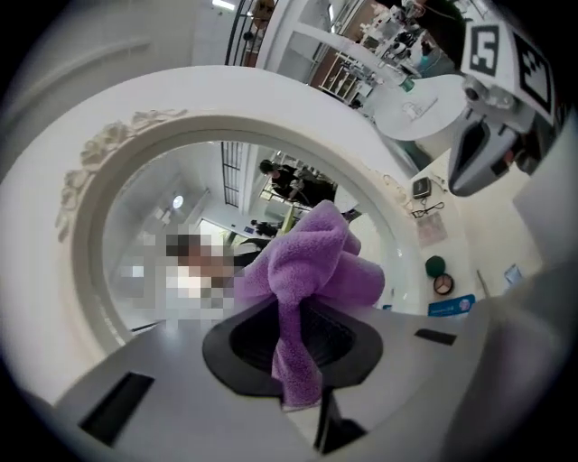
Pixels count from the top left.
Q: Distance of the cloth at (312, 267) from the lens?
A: roughly 3.7in
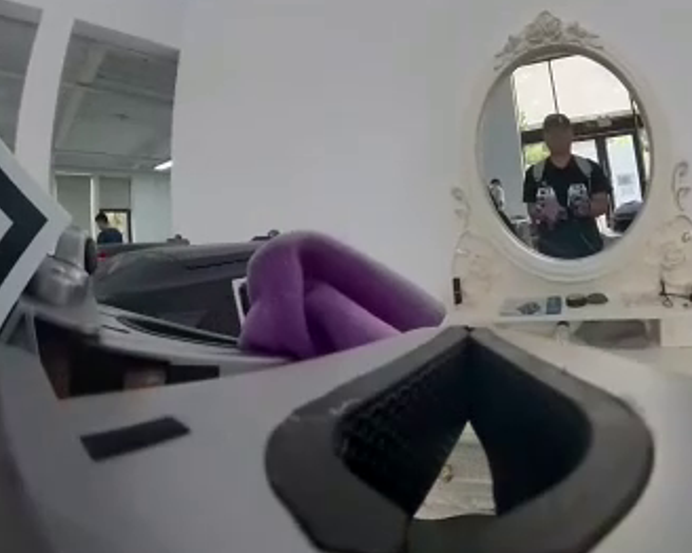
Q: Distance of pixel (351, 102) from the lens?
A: roughly 38.1in
